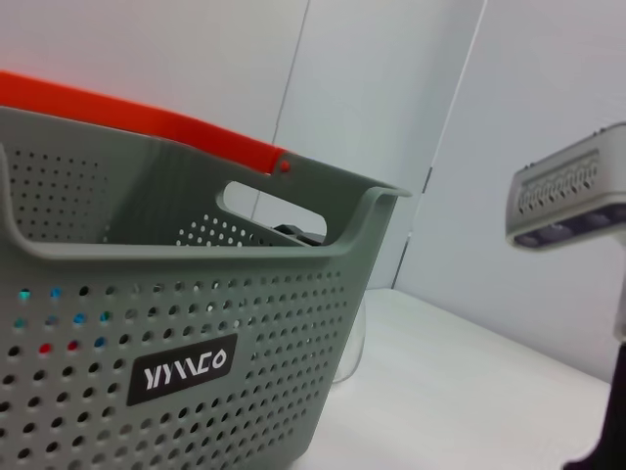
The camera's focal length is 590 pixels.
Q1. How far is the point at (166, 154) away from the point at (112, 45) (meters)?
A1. 0.094 meters.

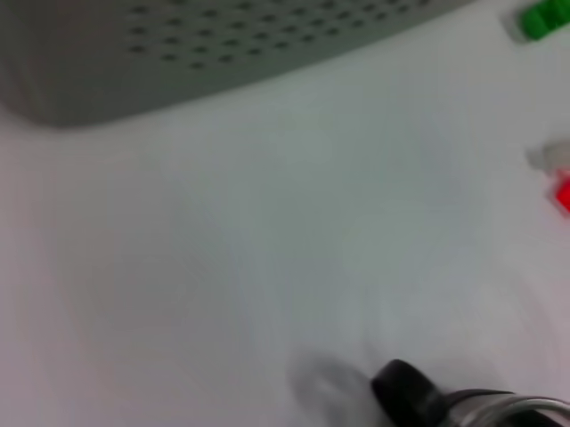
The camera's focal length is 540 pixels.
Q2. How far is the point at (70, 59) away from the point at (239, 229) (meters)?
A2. 0.089 meters.

